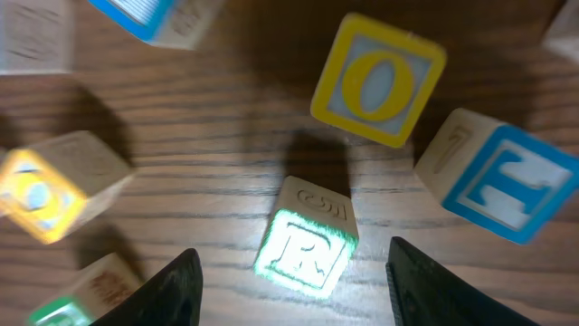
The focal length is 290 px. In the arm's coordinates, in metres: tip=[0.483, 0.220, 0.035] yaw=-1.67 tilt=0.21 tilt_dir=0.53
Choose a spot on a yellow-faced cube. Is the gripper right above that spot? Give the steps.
Yellow-faced cube: at (65, 176)
Spot straight below the gripper: (289, 254)
Gap right in the picture: about -0.083 m
Gap up in the picture: about 0.025 m
Picture right, in the arm's axes = (cos(yaw), sin(yaw)) = (cos(-1.67), sin(-1.67)) = (-0.099, -0.995)
Picture up, in the arm's axes = (-sin(yaw), cos(yaw)) = (0.995, -0.099)
Move = gap right * picture right + gap up * picture up = -0.083 * (-0.099, -0.995) + 0.025 * (0.995, -0.099) = (0.033, 0.080) m
Goal = tip + move = (0.483, 0.220) + (0.033, 0.080) = (0.516, 0.300) m
Distance to move = sqrt(0.033^2 + 0.080^2) = 0.087 m
Lined up (within 0.02 m)? 0.087 >= 0.02, so no
